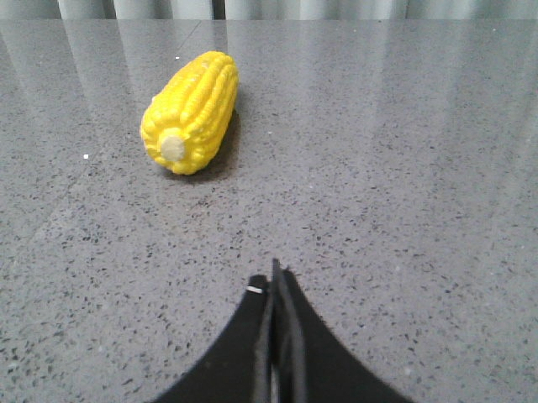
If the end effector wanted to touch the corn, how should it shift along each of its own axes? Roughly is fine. Left: 0.05 metres; up: 0.03 metres; forward: 0.14 metres
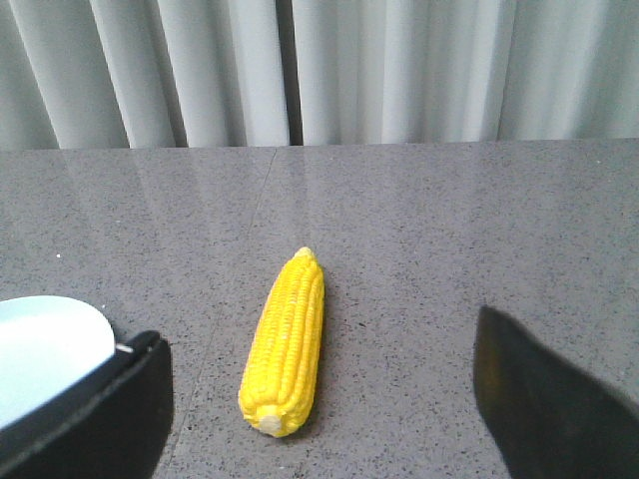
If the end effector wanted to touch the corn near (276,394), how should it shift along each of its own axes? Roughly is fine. Left: 0.03 metres; down: 0.13 metres; forward: 0.15 metres
